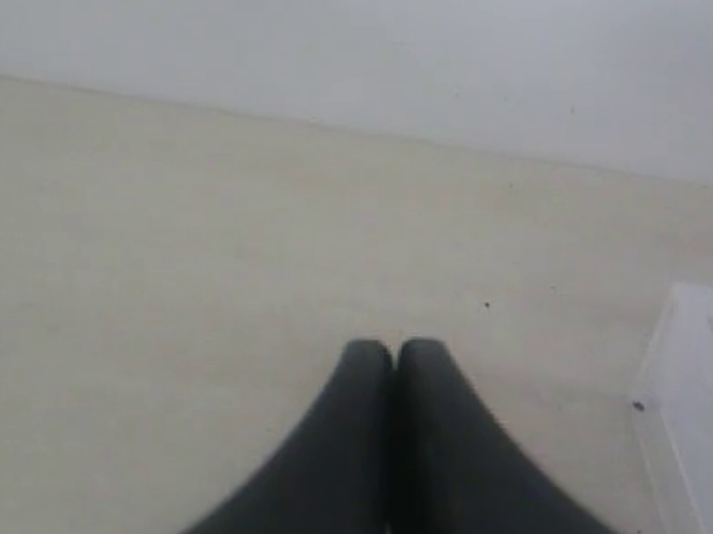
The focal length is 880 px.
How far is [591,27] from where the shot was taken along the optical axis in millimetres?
530

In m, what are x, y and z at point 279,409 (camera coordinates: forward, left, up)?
(0.353, 0.030, -0.055)

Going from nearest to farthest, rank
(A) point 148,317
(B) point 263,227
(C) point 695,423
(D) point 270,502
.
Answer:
(D) point 270,502 < (C) point 695,423 < (A) point 148,317 < (B) point 263,227

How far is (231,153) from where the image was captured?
1.781 ft

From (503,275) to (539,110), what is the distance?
16.0 cm

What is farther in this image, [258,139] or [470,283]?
[258,139]

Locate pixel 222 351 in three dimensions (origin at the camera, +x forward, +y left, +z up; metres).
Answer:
(0.381, 0.056, -0.035)

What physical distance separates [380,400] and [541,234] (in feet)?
1.349

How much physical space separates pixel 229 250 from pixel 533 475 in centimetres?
37.5

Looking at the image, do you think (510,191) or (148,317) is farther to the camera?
(510,191)

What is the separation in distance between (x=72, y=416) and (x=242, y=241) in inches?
5.54

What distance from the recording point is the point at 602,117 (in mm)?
562

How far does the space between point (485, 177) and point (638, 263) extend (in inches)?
4.59

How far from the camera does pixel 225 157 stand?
538 millimetres

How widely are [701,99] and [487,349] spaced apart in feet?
0.860

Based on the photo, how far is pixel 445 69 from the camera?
0.556 metres

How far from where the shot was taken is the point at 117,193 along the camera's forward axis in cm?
48.6

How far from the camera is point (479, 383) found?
376 millimetres

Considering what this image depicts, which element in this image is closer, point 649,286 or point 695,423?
point 695,423

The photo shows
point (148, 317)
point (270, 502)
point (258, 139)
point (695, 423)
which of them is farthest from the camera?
point (258, 139)

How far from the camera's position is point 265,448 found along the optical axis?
334 millimetres

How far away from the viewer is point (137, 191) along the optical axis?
19.30 inches

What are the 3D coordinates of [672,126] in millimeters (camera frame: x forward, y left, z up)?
(560, -205, 91)
